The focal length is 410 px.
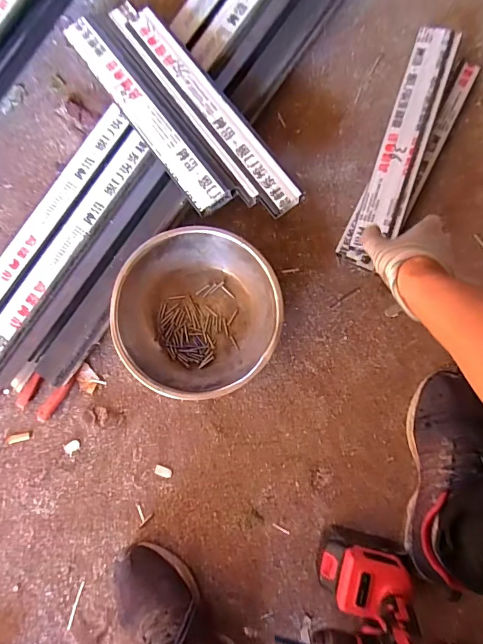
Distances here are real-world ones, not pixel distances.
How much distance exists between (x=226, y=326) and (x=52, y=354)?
0.261 metres

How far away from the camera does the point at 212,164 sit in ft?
1.888

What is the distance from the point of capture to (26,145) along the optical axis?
67.0cm

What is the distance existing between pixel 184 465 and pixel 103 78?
23.52 inches

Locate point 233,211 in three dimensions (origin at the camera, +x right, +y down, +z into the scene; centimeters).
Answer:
(-1.3, -17.6, 64.7)

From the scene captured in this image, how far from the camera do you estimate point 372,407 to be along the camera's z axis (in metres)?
0.614

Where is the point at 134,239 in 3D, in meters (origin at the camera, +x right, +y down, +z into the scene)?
(-0.157, -0.122, 0.600)

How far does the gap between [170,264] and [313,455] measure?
1.205 ft

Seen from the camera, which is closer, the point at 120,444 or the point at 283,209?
the point at 283,209

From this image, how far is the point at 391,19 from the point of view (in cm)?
65.2

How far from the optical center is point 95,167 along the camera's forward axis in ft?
2.069

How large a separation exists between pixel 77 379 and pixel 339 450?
417 mm

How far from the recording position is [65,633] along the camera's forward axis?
59.8 centimetres

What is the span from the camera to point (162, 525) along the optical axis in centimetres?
60.9

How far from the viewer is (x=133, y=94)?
60.3 centimetres

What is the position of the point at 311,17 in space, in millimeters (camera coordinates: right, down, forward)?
(106, -463, 619)

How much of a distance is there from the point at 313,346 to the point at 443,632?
43.9cm

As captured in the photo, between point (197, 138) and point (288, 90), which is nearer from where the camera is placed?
point (197, 138)

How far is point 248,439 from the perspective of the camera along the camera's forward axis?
0.616 metres

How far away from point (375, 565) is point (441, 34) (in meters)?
0.743
